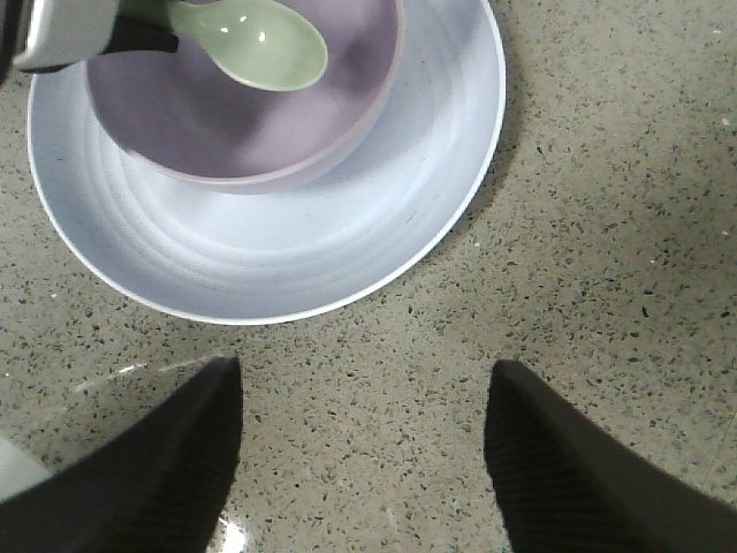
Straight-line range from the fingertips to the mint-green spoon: 6 in.
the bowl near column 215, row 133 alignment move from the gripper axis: Left by 3 in / up by 1 in.
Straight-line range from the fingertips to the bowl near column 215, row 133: 8 in.
